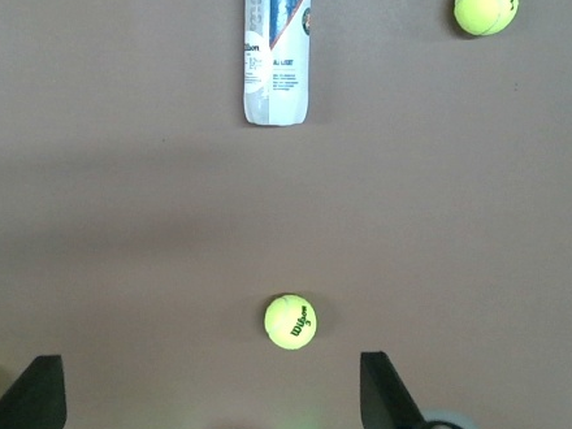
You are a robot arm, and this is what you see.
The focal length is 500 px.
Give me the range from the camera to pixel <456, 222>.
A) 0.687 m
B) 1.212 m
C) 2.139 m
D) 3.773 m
A)
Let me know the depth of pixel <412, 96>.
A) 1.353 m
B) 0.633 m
B)
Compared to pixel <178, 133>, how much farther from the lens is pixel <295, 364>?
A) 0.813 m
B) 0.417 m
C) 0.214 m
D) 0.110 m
D)
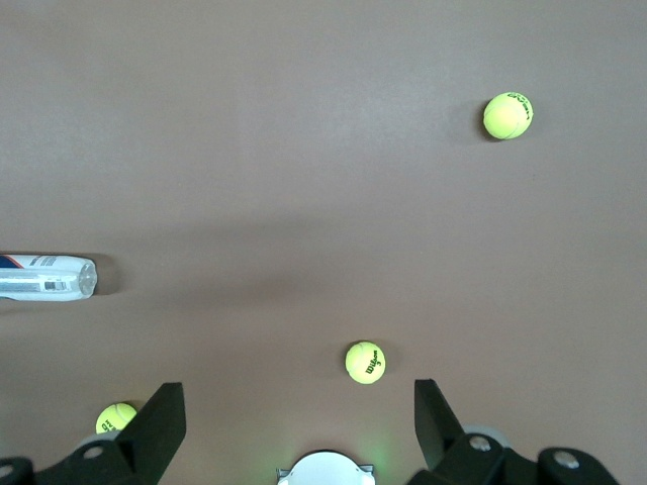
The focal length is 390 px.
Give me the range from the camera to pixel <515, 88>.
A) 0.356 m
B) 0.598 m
B)
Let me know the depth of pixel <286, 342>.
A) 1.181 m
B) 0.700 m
B)
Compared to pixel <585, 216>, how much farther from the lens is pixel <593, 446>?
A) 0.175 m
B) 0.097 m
B)
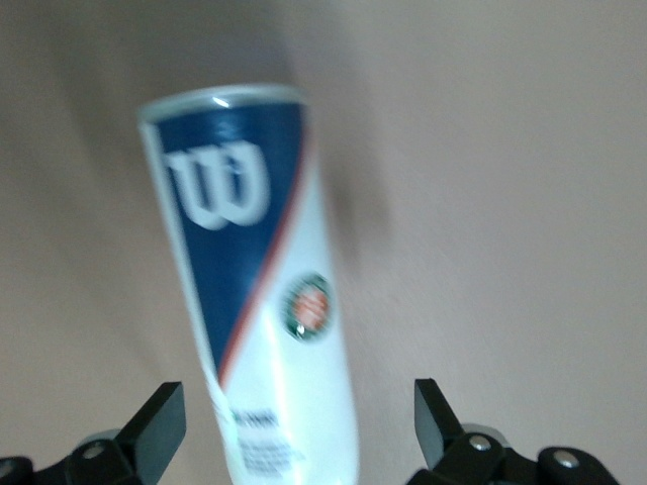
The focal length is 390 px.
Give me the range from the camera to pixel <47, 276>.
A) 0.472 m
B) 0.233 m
B)
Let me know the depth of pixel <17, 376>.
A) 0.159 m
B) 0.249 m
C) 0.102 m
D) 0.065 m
B)
